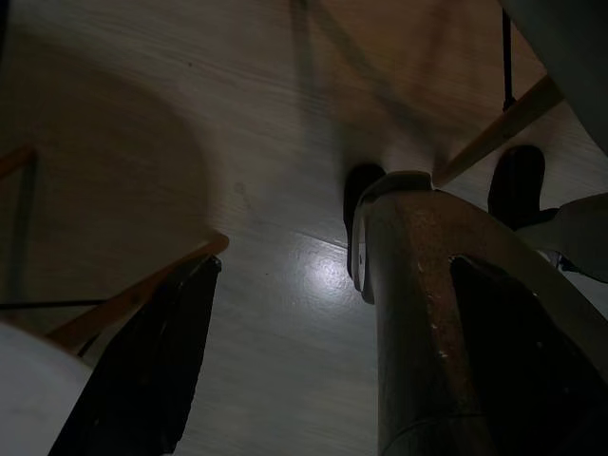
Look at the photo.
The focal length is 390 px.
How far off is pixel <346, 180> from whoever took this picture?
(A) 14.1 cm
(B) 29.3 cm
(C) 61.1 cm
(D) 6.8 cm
C
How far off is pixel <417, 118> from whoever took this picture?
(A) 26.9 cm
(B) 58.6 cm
B
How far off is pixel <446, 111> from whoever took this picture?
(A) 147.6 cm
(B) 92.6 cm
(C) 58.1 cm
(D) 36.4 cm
C
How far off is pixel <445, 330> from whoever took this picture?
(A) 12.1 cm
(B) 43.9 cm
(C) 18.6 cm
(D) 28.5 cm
A
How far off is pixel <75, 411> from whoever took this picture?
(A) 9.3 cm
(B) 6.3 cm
B
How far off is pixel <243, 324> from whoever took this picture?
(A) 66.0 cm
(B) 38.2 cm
A
